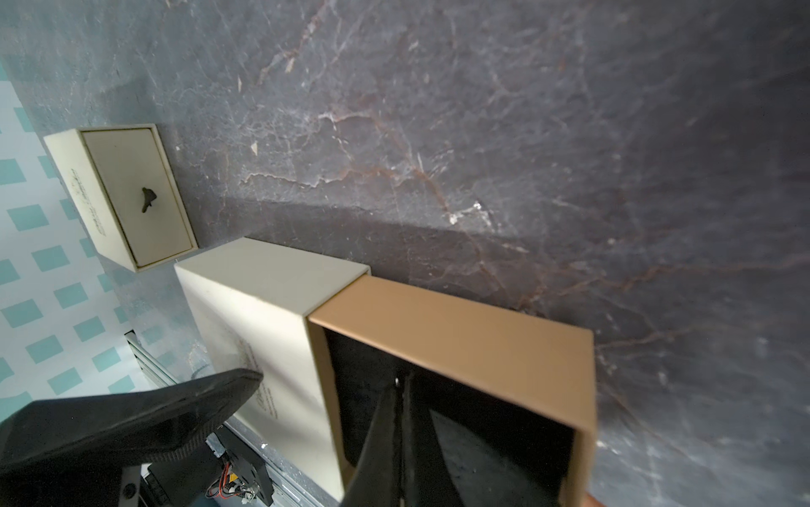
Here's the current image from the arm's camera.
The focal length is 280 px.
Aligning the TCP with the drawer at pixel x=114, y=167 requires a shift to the left.
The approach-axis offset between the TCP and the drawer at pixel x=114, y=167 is 4in.
